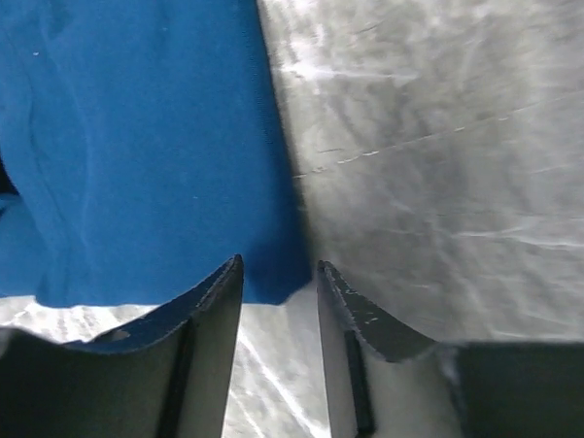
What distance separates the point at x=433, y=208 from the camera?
around 12.8cm
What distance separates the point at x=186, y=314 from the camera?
around 8.9cm
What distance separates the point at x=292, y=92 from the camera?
around 15.3cm
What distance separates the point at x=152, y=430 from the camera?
around 6.4cm
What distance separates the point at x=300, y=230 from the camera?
around 15.7cm
